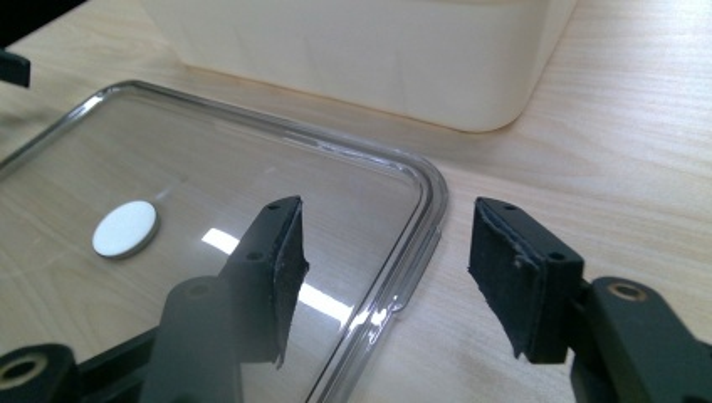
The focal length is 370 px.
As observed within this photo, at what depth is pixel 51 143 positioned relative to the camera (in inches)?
11.01

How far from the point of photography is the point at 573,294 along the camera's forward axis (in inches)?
2.78

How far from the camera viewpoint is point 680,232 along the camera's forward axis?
144 mm

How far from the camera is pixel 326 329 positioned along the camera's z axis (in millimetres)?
147

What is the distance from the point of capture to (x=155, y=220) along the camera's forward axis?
0.647ft

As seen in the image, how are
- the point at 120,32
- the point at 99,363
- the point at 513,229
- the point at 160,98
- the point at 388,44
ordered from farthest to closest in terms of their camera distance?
the point at 120,32, the point at 160,98, the point at 388,44, the point at 513,229, the point at 99,363

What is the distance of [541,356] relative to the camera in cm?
7.6

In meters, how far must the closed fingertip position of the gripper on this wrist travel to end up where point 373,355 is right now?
0.06

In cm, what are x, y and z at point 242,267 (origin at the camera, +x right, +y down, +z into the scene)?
(-2.1, 1.3, 6.9)

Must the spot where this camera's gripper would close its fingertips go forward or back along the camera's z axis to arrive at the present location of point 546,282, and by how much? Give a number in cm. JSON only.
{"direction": "back", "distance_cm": 4.3}

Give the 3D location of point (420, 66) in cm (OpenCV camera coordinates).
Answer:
(3.1, -6.5, 17.6)

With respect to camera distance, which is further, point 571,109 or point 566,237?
point 571,109

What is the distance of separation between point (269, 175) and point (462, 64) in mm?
116

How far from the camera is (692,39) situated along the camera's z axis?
0.21 m

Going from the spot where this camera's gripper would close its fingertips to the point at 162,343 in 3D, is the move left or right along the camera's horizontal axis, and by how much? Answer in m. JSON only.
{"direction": "left", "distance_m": 0.038}

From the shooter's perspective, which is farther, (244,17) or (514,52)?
(244,17)

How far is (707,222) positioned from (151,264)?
249mm

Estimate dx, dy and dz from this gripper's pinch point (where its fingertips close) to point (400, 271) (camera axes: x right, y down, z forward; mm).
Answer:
(10, 23, 44)

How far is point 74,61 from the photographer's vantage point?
37.0cm

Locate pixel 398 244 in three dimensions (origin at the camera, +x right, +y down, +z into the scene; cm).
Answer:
(2.0, 2.0, 16.5)

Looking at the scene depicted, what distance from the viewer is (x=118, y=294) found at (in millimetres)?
179

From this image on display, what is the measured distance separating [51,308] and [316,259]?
0.453 ft

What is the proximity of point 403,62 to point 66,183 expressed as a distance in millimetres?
234

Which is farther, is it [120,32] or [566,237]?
[120,32]

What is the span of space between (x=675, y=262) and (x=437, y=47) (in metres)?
0.13

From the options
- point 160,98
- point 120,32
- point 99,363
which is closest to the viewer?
point 99,363

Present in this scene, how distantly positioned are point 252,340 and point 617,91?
0.727ft
